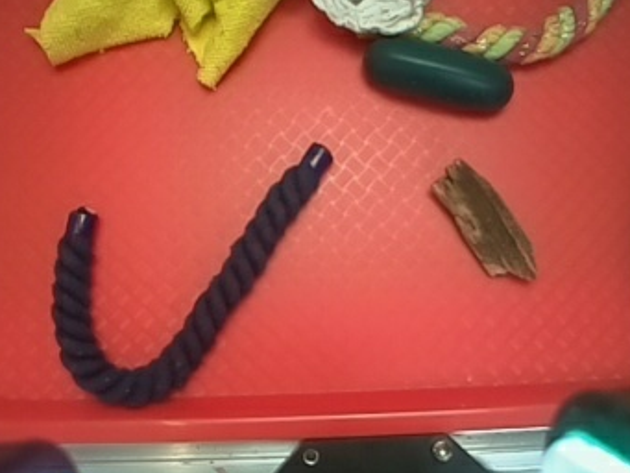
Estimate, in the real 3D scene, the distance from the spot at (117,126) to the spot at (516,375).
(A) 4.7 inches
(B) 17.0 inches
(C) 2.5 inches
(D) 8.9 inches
D
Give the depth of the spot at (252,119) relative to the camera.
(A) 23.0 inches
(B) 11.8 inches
B
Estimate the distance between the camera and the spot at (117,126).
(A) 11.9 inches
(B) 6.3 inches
A
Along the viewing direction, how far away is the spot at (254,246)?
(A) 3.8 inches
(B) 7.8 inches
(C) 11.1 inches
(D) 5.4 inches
C
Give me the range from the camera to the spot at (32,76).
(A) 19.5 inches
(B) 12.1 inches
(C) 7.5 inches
B
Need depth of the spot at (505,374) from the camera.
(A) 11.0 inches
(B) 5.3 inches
A
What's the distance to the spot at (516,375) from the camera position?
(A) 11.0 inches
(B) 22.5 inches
A
